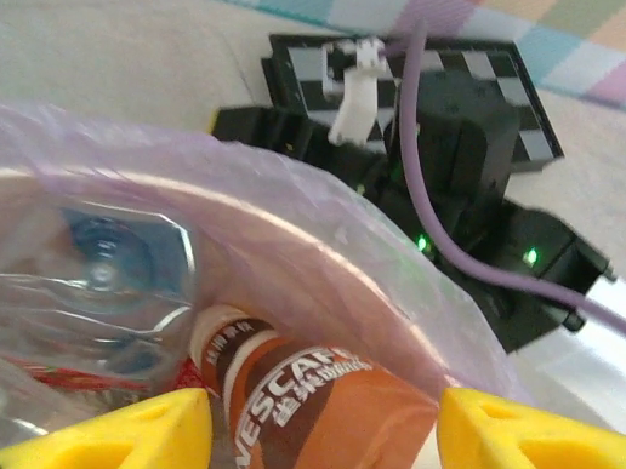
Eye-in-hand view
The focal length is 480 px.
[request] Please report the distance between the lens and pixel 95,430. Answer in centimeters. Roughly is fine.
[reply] Close to 7 cm.
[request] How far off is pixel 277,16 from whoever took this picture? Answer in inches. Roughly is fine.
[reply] It's roughly 23 in from the lens.
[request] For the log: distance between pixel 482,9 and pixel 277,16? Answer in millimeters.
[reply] Estimated: 259 mm.
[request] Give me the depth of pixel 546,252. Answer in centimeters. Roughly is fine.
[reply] Its depth is about 28 cm.
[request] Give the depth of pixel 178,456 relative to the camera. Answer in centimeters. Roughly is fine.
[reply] I'd say 7 cm.
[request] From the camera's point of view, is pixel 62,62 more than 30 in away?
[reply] no
